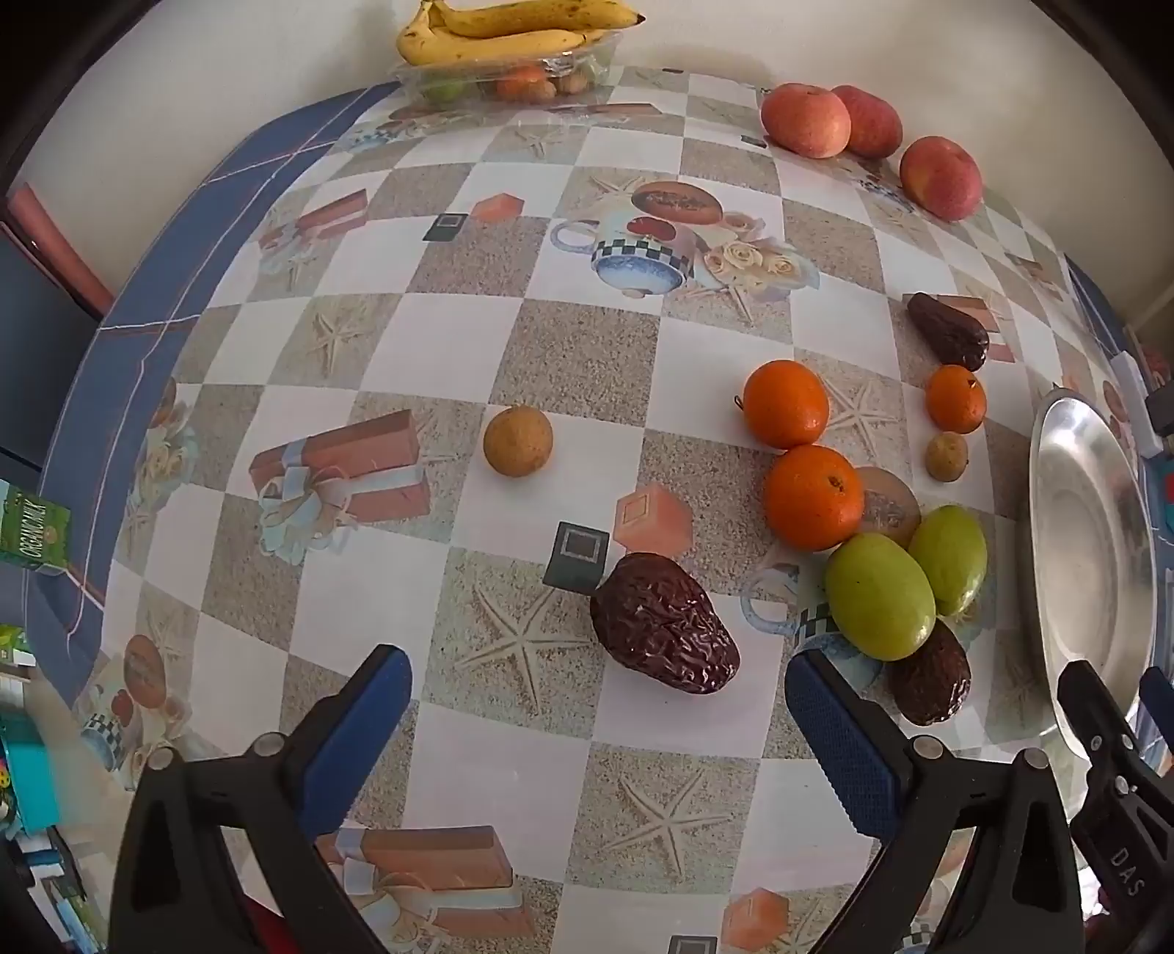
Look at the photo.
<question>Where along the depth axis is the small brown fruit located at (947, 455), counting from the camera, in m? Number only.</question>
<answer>0.159</answer>
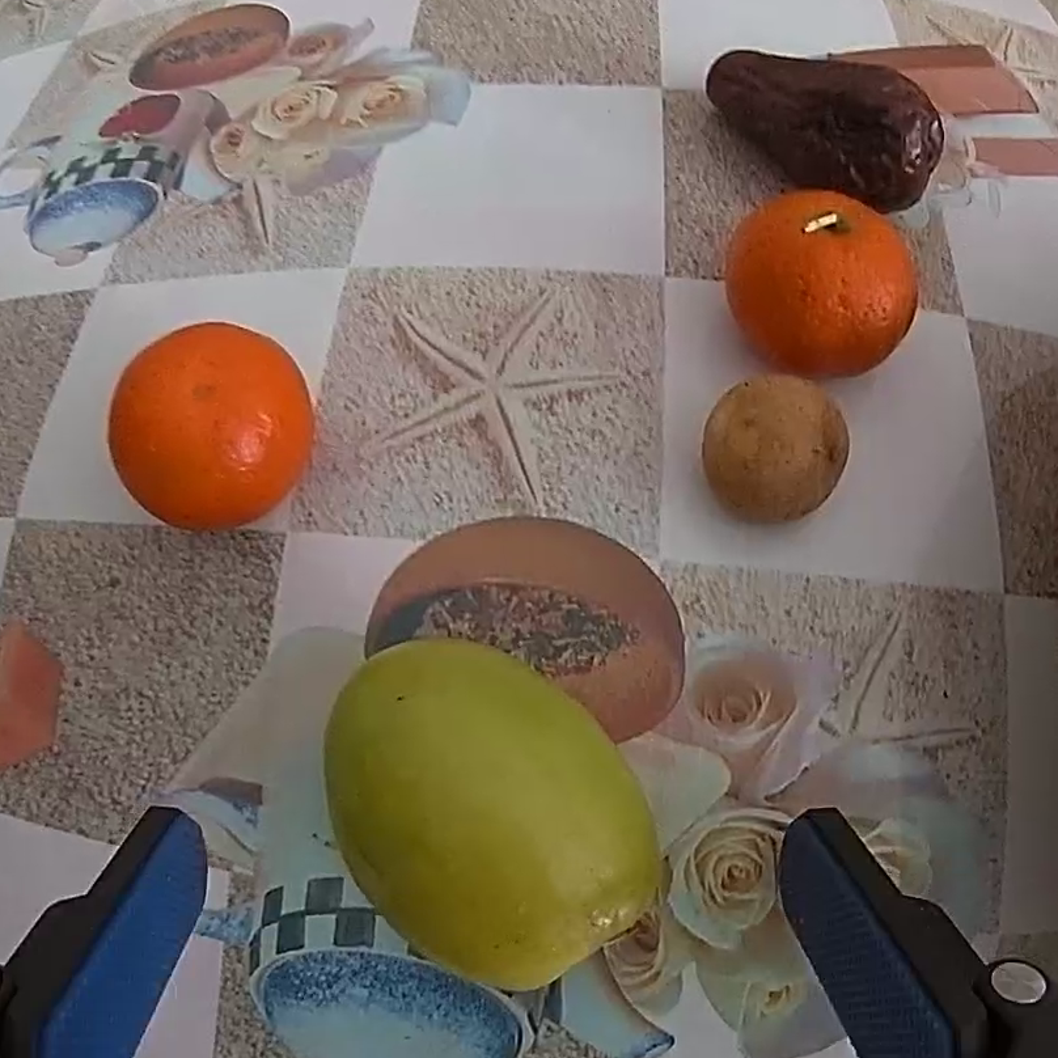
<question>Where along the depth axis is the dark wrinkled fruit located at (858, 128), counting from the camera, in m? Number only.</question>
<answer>0.125</answer>
